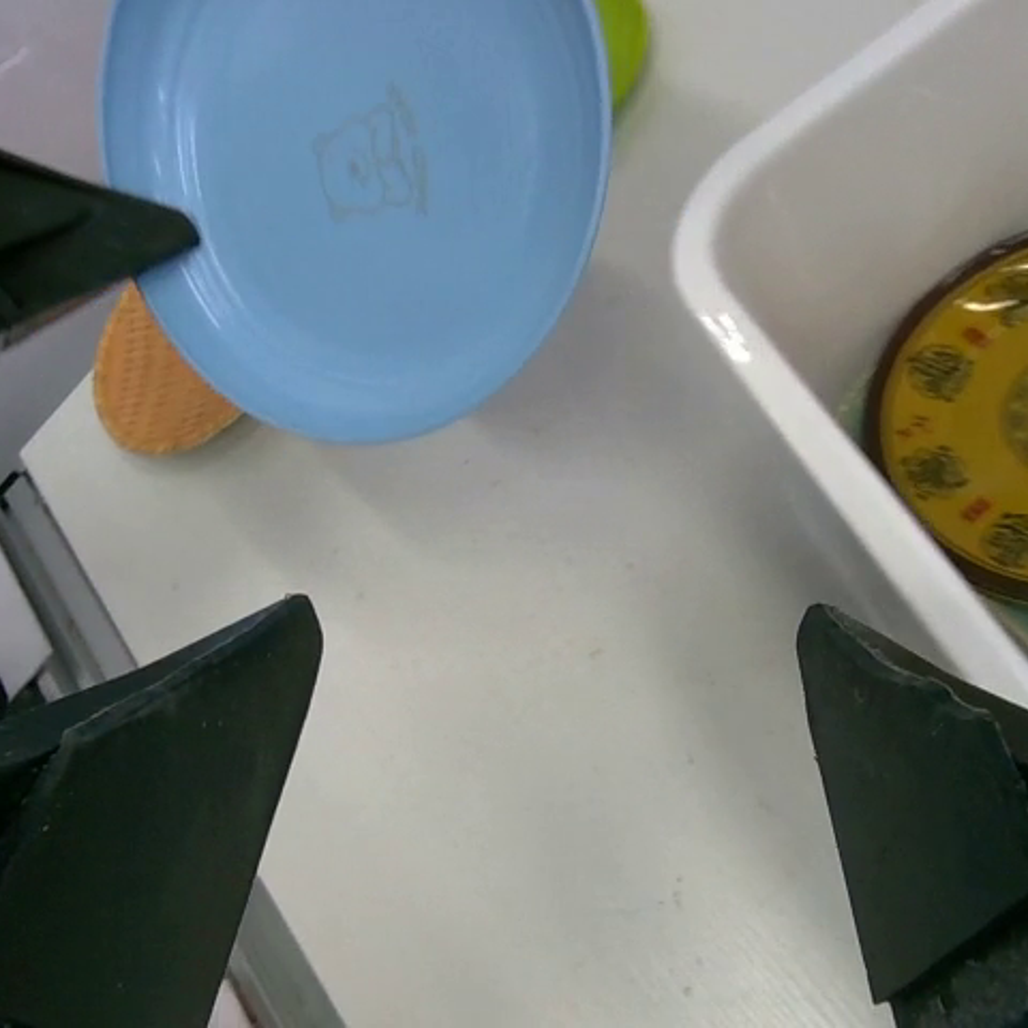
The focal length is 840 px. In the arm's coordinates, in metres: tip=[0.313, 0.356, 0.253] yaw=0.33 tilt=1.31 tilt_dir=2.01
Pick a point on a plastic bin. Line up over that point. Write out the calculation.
Plastic bin: pixel (806, 281)
Spot straight below the gripper: (785, 768)
Error right in the picture ≈ 0.039 m
Error up in the picture ≈ 0.149 m
Picture right, in the arm's axes = (cos(yaw), sin(yaw)) = (cos(0.33), sin(0.33)) = (0.946, 0.324)
Picture up, in the arm's axes = (-sin(yaw), cos(yaw)) = (-0.324, 0.946)
Move = error right * picture right + error up * picture up = 0.039 * (0.946, 0.324) + 0.149 * (-0.324, 0.946) = (-0.011, 0.154) m
Target = tip + move = (0.313, 0.356) + (-0.011, 0.154) = (0.302, 0.510) m
Distance to move = sqrt((-0.011)^2 + 0.154^2) = 0.154 m
Lined up before moving (within 0.02 m)? 0.154 >= 0.02, so no
